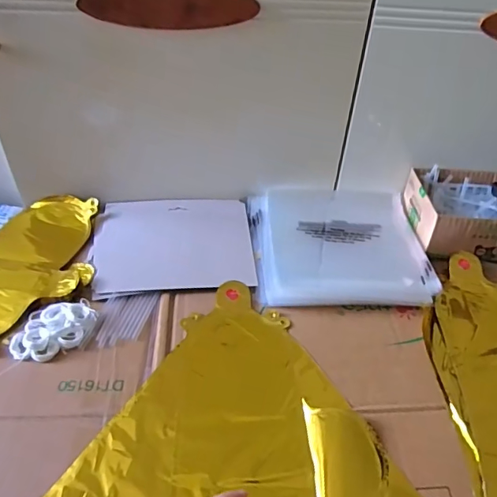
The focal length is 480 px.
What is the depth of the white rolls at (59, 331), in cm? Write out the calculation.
Endpoints: (9, 353), (96, 311)
Actual size ≈ 10.6 cm
Size in pixels = √((96 − 9)² + (353 − 311)²) = 97 px
Distance = focal length × actual size / size in pixels = 480 × 10.6 / 97 = 52.5 cm
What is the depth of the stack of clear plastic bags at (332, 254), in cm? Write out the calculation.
Endpoints: (256, 266), (434, 267)
Actual size ≈ 24.1 cm
Size in pixels = √((434 − 256)² + (267 − 266)²) = 178 px
Distance = focal length × actual size / size in pixels = 480 × 24.1 / 178 = 65.0 cm
